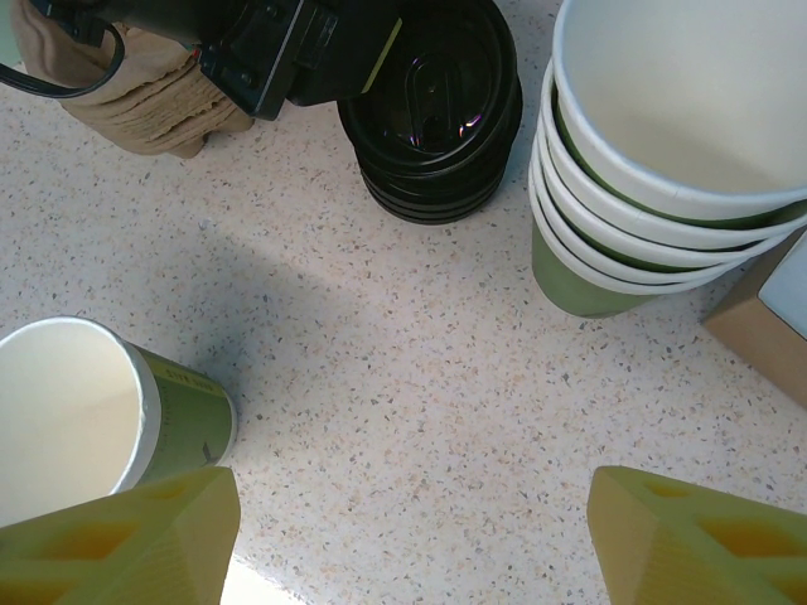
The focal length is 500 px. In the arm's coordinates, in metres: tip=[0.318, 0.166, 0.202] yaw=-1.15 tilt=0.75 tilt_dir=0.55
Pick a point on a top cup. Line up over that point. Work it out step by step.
Top cup: at (685, 91)
Where the gripper would land: (453, 464)
Offset right in the image ≈ 0.073 m
Offset up in the image ≈ 0.100 m
Image right, in the arm's axes = (cos(yaw), sin(yaw)) = (cos(-1.15), sin(-1.15)) = (0.408, -0.913)
Image up, in the arm's axes = (-sin(yaw), cos(yaw)) = (0.913, 0.408)
Move = offset right · image right + offset up · image up = 0.073 · (0.408, -0.913) + 0.100 · (0.913, 0.408) = (0.121, -0.026) m
New position = tip + move = (0.318, 0.166) + (0.121, -0.026) = (0.439, 0.140) m
Distance to move = √(0.121² + (-0.026)²) = 0.124 m
Lined up before moving (within 0.02 m)? 0.124 ≥ 0.02, so no
